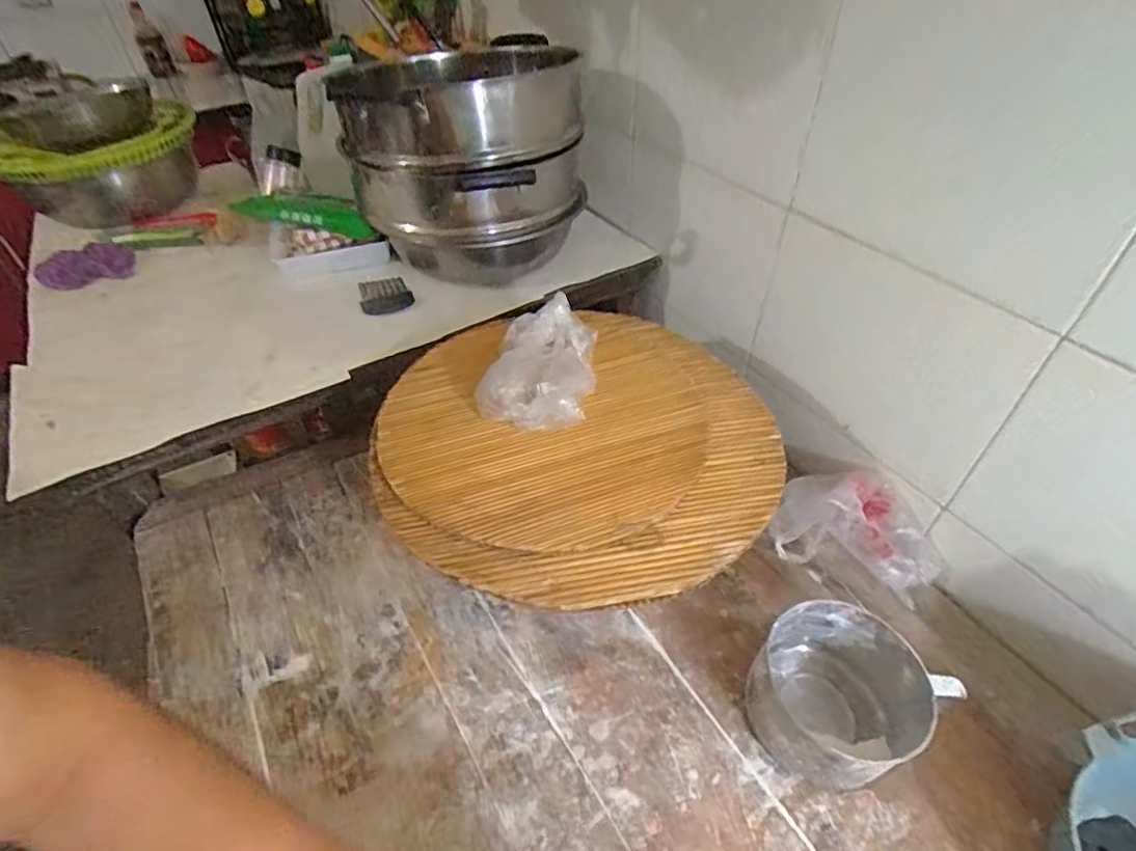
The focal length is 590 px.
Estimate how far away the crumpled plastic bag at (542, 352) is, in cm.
67.7
